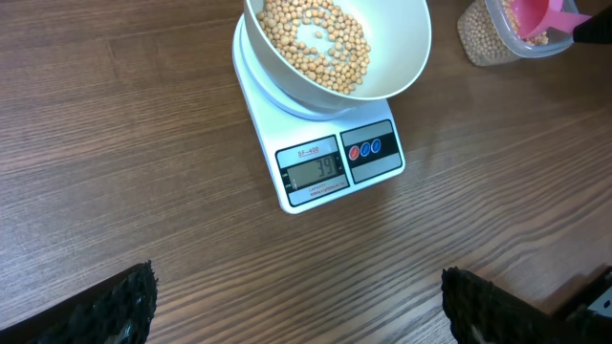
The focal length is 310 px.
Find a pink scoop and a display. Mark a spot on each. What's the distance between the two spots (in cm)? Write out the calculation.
Pink scoop: at (540, 15), depth ≈ 37.9 cm
Display: at (319, 168), depth ≈ 30.3 cm
Difference in the image plane ≈ 33.5 cm
Depth difference = 37.9 − 30.3 = 7.6 cm
Straight-line distance = √(difference in the image plane² + depth difference²) = √(33.5² + 7.6²) = 34.4 cm
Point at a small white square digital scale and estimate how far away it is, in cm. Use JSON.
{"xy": [335, 156], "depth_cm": 31.0}
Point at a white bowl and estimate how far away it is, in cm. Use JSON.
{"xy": [394, 19], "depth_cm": 30.2}
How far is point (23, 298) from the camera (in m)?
0.222
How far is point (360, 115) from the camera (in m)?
0.326
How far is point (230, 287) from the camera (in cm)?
27.2
